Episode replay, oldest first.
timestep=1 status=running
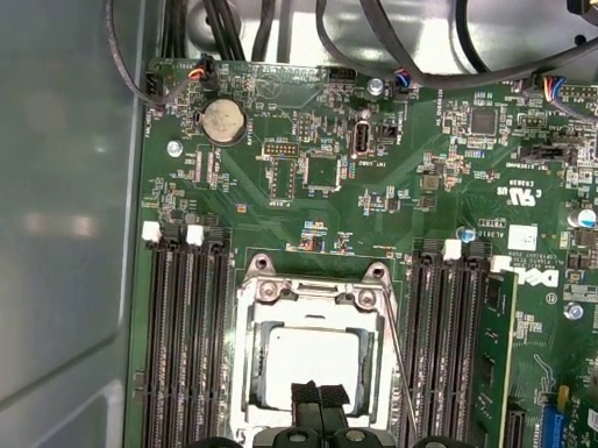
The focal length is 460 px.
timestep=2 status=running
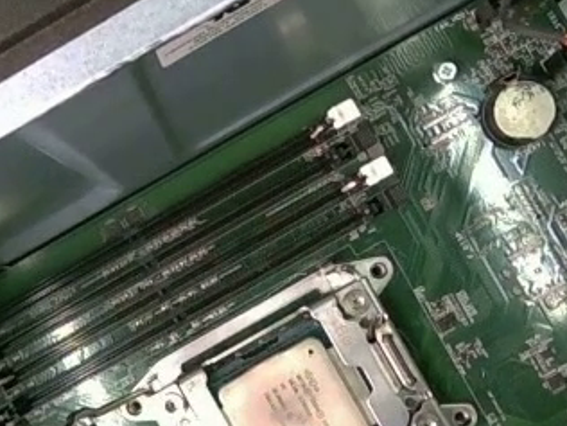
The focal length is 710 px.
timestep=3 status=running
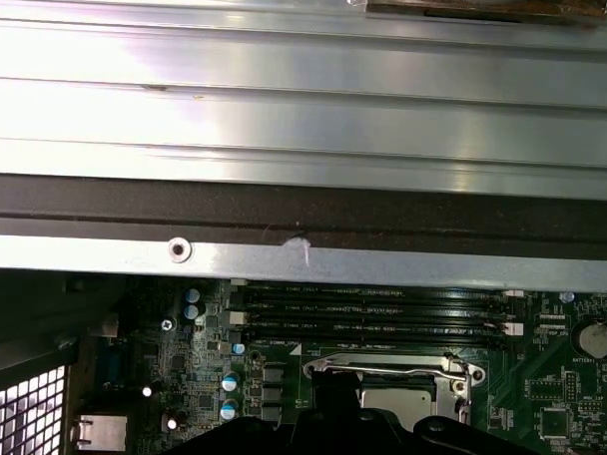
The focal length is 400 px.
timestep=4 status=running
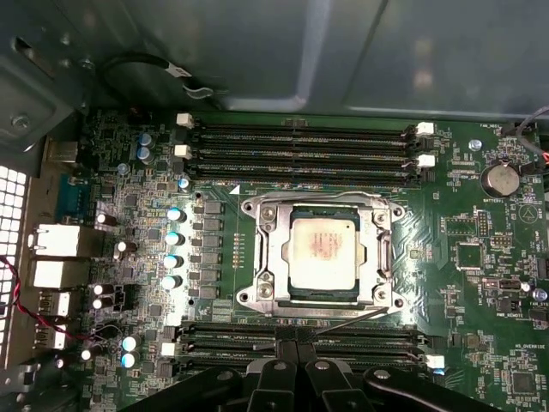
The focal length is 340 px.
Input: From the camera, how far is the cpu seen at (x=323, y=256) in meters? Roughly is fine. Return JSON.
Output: {"estimate_m": 0.20}
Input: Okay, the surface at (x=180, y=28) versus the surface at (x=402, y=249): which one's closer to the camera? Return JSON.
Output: {"estimate": "surface at (x=180, y=28)"}
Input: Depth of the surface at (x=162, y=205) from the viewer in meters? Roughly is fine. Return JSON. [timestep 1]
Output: {"estimate_m": 0.22}
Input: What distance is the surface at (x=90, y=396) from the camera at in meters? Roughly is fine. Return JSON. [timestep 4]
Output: {"estimate_m": 0.20}
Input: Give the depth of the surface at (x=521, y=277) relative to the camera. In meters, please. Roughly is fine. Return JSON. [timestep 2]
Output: {"estimate_m": 0.25}
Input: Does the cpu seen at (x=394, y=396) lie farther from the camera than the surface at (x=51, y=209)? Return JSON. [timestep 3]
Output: {"estimate": true}
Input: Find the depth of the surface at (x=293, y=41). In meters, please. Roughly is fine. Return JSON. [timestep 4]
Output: {"estimate_m": 0.16}
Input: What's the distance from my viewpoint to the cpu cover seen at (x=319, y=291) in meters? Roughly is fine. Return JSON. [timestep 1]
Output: {"estimate_m": 0.22}
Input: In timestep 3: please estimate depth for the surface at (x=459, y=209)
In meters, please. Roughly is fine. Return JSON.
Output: {"estimate_m": 0.08}
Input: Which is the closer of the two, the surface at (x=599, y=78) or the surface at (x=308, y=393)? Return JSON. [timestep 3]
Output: {"estimate": "surface at (x=308, y=393)"}
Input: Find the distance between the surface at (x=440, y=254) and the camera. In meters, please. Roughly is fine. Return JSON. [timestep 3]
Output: {"estimate_m": 0.08}
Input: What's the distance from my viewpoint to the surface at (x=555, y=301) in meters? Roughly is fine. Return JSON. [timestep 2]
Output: {"estimate_m": 0.25}
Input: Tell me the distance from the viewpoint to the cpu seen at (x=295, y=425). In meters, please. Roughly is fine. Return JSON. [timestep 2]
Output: {"estimate_m": 0.23}
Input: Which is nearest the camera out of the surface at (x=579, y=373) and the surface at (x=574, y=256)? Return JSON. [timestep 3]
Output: {"estimate": "surface at (x=574, y=256)"}
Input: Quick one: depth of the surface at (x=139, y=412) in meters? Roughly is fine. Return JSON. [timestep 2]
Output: {"estimate_m": 0.23}
